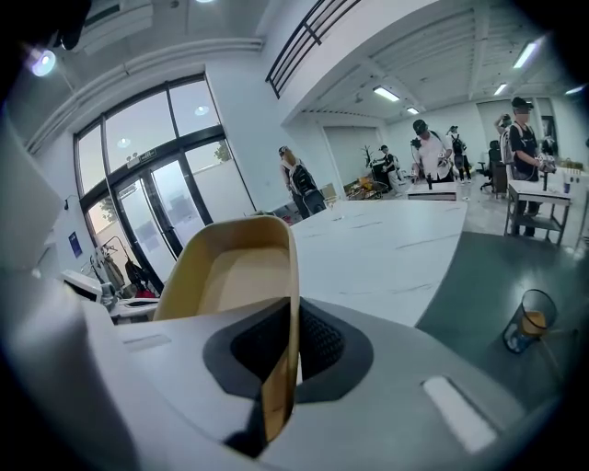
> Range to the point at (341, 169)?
~358.7 cm
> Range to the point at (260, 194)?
~267.1 cm
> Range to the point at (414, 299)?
~16.0 cm
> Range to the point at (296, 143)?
~283.3 cm
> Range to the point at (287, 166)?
~193.9 cm
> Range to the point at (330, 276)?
~29.5 cm
